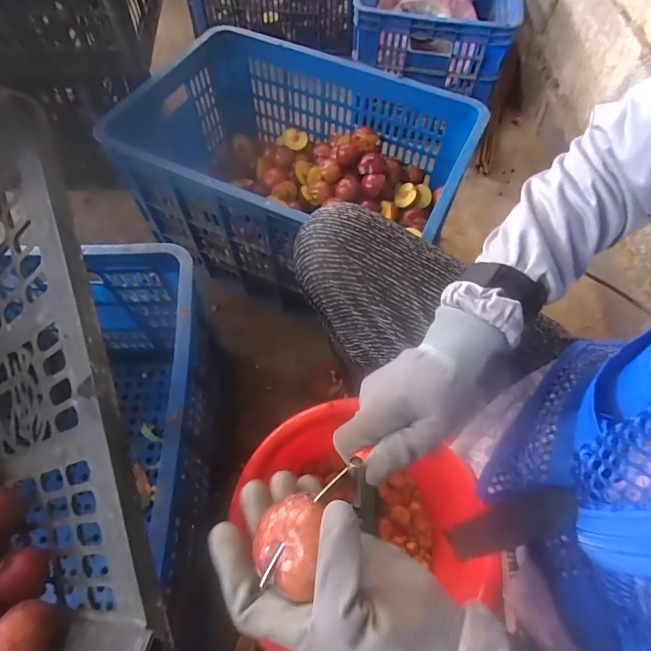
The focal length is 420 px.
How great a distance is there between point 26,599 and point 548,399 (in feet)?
1.596

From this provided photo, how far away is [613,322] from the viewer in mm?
799

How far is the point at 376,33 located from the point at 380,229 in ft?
2.447

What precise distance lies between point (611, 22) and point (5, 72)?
1.133 metres

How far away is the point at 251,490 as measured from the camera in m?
0.278

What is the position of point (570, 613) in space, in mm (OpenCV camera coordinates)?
(169, 198, 292)

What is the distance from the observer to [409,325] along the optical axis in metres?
0.382

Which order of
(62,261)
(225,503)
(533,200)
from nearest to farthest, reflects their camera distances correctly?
(533,200) → (62,261) → (225,503)

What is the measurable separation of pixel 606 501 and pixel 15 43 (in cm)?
102.2

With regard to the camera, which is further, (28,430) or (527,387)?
(28,430)

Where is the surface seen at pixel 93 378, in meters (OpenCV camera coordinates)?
(-0.187, 0.042, 0.345)

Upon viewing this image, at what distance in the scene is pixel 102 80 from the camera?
2.604 ft

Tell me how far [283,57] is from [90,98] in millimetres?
385

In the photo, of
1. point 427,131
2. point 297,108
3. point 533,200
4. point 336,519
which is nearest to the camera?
point 336,519

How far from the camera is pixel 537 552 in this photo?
318 mm

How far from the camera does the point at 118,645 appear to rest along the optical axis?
0.322m

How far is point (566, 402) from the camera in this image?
0.357m

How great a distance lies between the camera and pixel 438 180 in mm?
803

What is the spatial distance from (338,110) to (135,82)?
390 millimetres

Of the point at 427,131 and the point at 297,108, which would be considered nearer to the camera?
the point at 427,131

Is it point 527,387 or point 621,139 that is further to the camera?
point 527,387

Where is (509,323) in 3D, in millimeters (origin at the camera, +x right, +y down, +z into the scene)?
(126, -2, 287)

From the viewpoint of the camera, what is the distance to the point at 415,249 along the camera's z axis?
0.384 m
